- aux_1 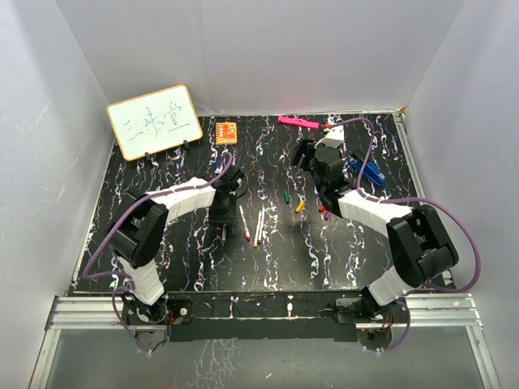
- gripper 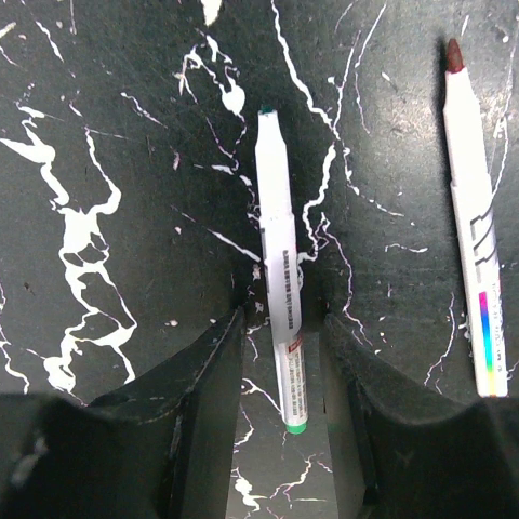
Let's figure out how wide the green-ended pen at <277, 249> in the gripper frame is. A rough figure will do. 0.01 m
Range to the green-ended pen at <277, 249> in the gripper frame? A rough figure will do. 0.12 m
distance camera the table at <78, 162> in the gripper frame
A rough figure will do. 0.12 m
